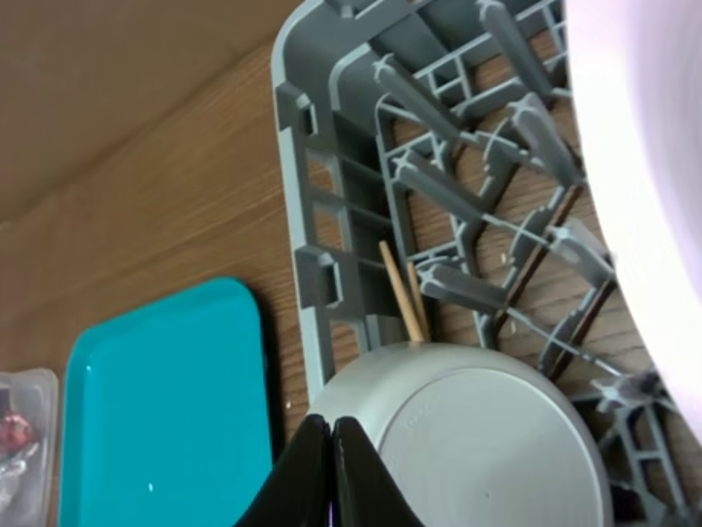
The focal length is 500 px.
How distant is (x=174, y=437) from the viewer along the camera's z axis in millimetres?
411

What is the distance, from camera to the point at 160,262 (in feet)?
1.571

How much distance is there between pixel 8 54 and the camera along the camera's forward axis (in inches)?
16.36

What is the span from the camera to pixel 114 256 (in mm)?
535

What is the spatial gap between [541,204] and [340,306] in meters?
0.124

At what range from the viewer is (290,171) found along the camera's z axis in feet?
0.796

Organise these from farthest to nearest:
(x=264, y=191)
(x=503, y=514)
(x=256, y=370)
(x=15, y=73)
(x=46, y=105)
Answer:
(x=46, y=105)
(x=15, y=73)
(x=264, y=191)
(x=256, y=370)
(x=503, y=514)

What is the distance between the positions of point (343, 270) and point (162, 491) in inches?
11.59

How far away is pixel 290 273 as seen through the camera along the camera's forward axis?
37.2 cm

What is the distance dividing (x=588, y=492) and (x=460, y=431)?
51 millimetres

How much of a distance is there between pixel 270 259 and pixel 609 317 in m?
0.240

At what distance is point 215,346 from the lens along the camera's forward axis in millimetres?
401

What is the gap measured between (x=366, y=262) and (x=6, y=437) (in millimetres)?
482

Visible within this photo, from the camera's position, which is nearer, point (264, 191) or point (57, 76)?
point (264, 191)

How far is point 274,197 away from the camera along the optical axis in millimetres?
398

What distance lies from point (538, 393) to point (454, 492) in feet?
0.156

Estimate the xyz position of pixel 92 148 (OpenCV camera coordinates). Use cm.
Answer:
(-30.7, -13.7, 57.0)

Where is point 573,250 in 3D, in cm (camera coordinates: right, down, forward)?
(7.7, -0.5, 17.4)

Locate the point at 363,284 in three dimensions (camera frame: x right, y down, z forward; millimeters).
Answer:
(6, 11, 264)

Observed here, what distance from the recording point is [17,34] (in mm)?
397

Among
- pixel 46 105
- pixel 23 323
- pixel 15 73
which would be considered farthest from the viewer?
pixel 23 323

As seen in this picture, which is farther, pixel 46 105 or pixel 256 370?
pixel 46 105
